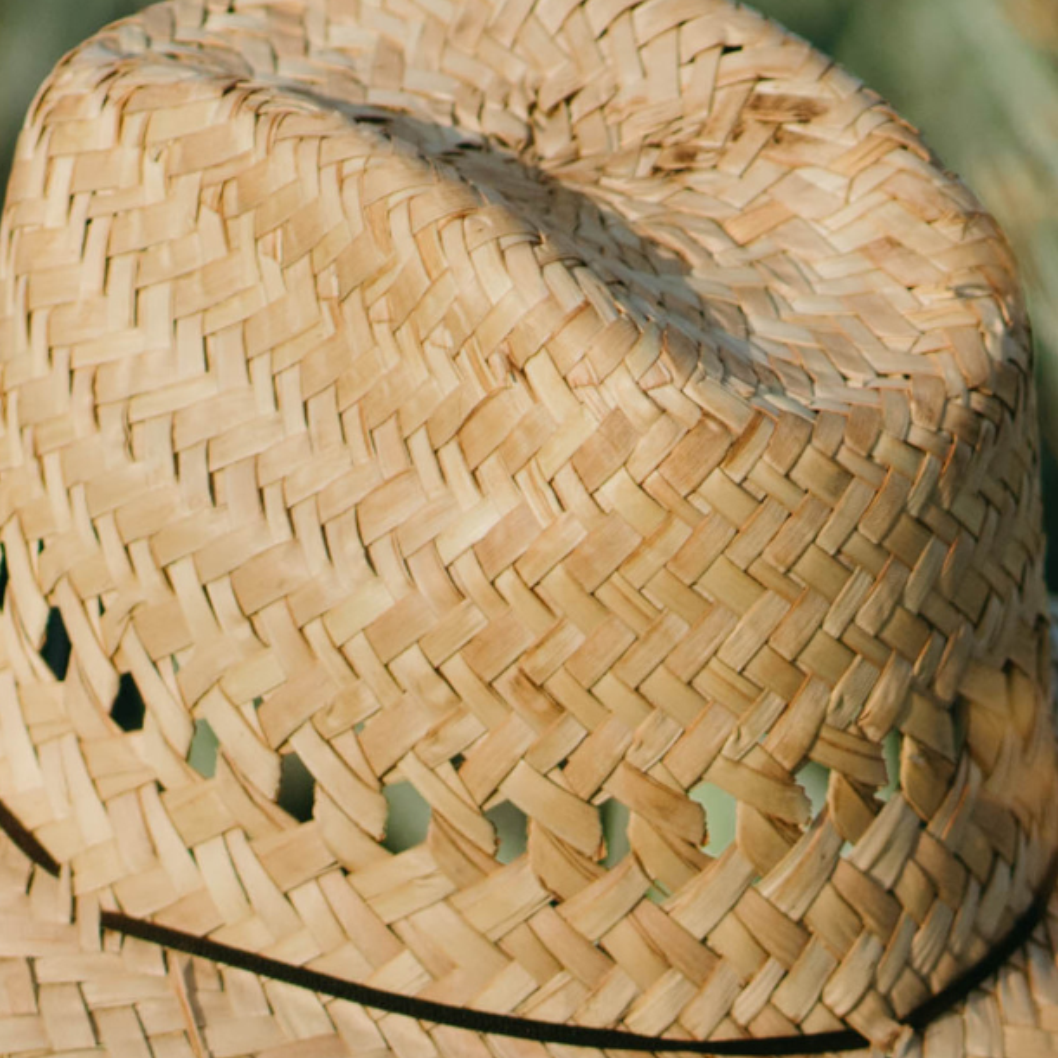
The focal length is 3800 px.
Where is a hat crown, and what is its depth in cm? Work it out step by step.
Location: (508, 499)
Edges: (30, 135), (1027, 904)
Size in the image = √((1027 - 30)² + (904 - 135)²) = 1259 px
Physical size ≈ 21.7 cm
Depth = focal length × physical size / size in the image = 3800 × 21.7 / 1259 = 65.5 cm
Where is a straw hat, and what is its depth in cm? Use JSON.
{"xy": [449, 949], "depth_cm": 65.2}
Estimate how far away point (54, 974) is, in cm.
65.0
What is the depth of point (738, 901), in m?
0.66
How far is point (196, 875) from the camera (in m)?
0.66
